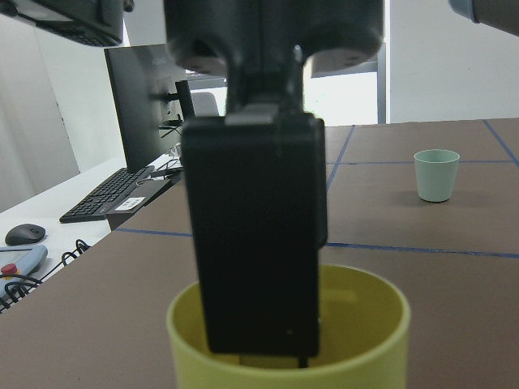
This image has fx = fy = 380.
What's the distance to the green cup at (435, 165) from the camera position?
68.2 cm.

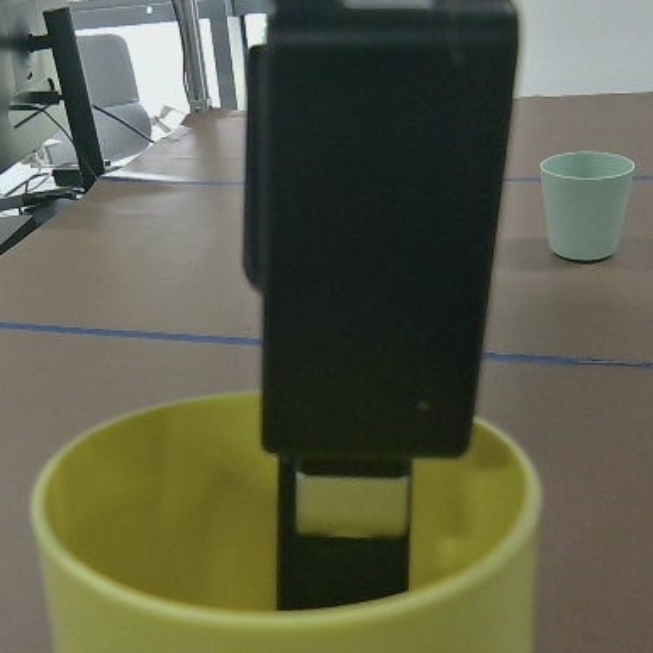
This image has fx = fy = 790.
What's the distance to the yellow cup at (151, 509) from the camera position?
14.2 cm.

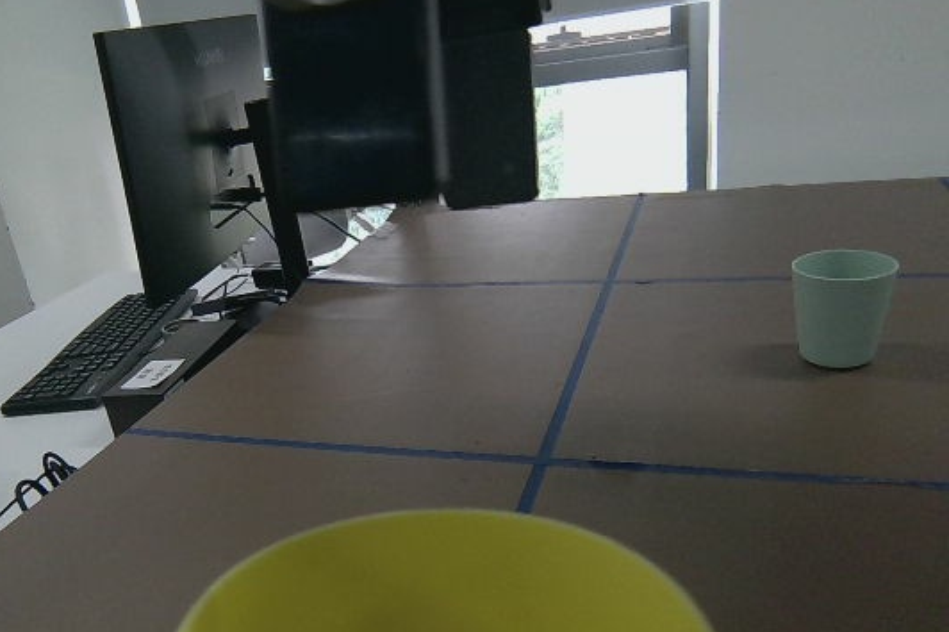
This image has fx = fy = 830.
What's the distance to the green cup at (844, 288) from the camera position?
66.3 cm.

